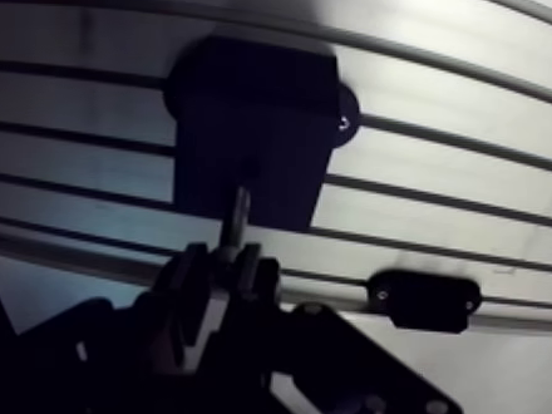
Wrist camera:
How far does the camera sit from the spot at pixel x=200, y=30 (centimetres)?
=> 26
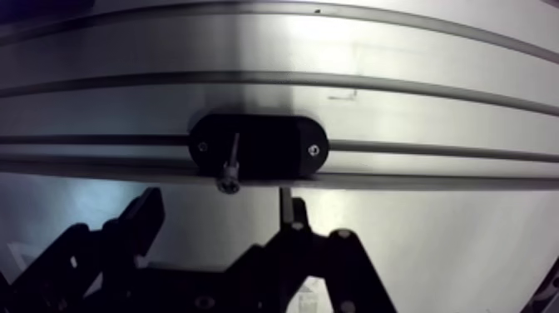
How far does the camera sit from the spot at pixel x=398, y=226 (centimetres)?
=> 26
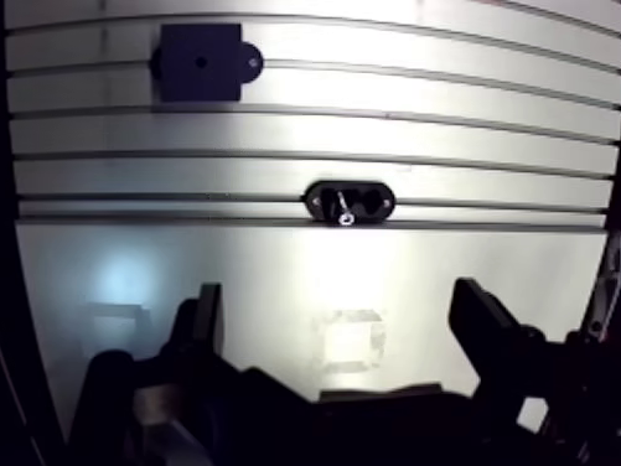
How far does the camera sit from the spot at pixel x=471, y=249 (centimetres)?
=> 58
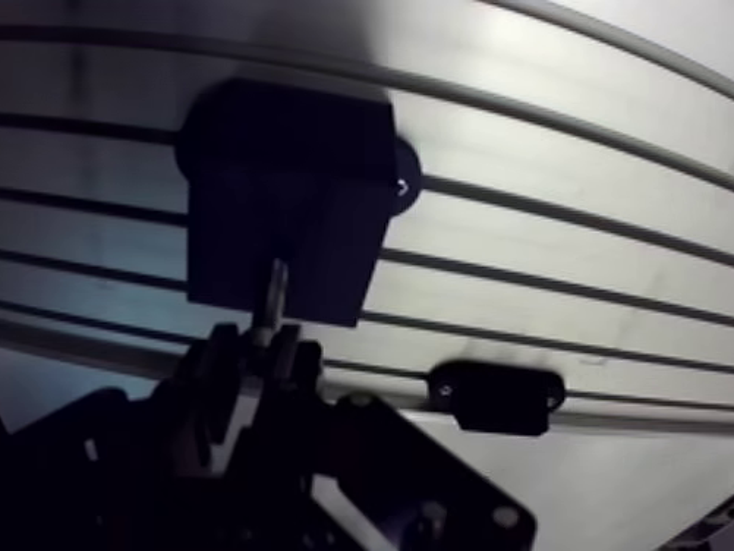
How far does the camera sit from the spot at pixel x=432, y=358 (centimetres)?
=> 37
